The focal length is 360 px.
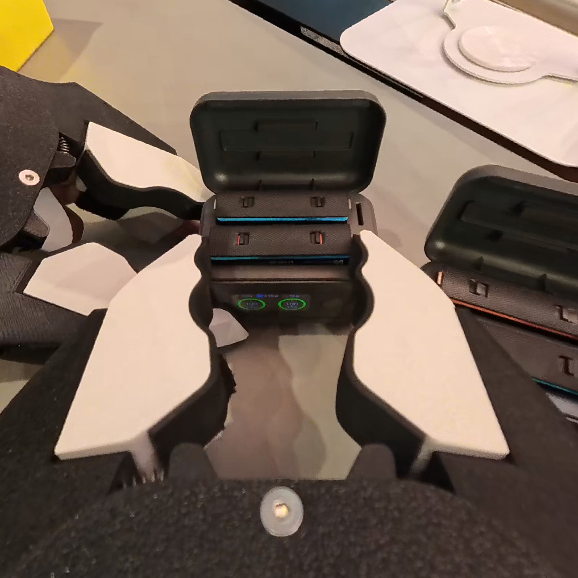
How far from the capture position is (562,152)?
9.43 inches

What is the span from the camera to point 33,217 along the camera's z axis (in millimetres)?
118

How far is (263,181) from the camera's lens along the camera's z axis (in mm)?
164

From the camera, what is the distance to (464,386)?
2.91 inches

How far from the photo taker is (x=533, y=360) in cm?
12.4

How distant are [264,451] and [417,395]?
10.8cm

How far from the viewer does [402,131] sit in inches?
9.92

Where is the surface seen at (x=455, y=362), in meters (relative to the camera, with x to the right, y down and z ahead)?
(0.035, 0.015, 0.078)

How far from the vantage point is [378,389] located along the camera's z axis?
72mm

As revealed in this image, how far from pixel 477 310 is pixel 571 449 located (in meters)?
0.077

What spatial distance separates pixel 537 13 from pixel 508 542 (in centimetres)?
21.7

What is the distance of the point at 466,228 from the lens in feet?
0.460

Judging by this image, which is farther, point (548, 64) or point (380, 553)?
point (548, 64)

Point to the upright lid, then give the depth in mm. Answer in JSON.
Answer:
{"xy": [286, 141], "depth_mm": 148}

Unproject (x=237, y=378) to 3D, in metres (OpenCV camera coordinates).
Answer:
(-0.025, 0.041, 0.174)

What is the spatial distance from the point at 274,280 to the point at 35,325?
0.263 feet

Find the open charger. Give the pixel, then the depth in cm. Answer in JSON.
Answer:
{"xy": [282, 299], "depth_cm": 15.4}

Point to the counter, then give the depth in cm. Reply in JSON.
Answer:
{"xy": [140, 25], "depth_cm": 30.7}
